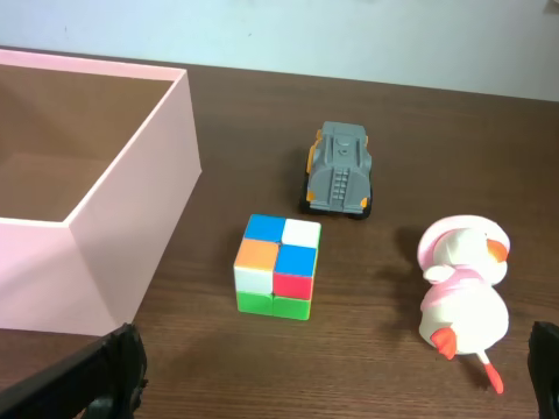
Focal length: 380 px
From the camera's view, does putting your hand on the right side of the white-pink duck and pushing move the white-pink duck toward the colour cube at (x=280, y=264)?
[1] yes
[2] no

1

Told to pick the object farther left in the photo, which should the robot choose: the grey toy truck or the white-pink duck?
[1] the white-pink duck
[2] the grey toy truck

2

